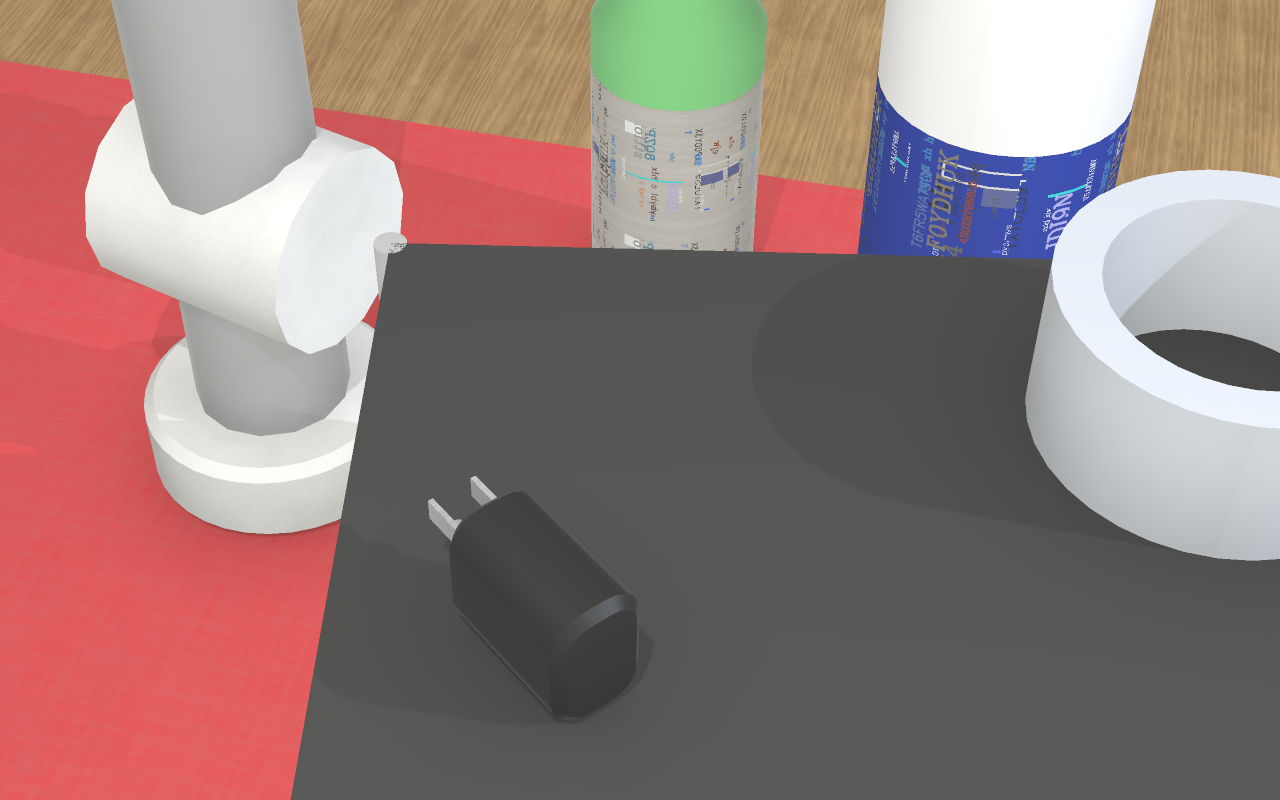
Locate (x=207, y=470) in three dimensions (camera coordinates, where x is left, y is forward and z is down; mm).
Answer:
(156, 726, 25)

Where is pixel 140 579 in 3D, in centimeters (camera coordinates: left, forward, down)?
(18.2, 73.1, 6.5)

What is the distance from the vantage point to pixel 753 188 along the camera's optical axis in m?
0.801

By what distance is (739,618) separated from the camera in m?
0.504

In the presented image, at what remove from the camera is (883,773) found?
1.546 ft

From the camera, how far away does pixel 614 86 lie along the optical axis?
2.470ft

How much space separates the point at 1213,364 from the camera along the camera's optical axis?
573mm

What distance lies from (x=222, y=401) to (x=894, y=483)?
0.290 metres

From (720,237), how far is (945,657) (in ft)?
1.083

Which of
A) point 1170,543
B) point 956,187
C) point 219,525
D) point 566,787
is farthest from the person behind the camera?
point 219,525

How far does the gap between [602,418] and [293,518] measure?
0.221 meters

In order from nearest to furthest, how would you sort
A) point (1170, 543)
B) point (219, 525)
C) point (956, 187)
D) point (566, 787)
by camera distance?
1. point (566, 787)
2. point (1170, 543)
3. point (956, 187)
4. point (219, 525)

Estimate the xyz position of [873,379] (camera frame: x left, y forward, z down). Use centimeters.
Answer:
(-6.6, 56.7, -0.6)

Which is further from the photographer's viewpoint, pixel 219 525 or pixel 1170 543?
pixel 219 525

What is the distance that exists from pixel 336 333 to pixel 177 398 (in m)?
0.084

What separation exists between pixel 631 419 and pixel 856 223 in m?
0.351

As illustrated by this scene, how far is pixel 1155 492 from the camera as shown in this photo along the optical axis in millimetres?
513

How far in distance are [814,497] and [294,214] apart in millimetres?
215

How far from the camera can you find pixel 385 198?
2.295 ft

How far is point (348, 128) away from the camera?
0.928 m

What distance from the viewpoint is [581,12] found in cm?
234.5

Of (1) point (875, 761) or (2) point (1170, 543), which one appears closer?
(1) point (875, 761)
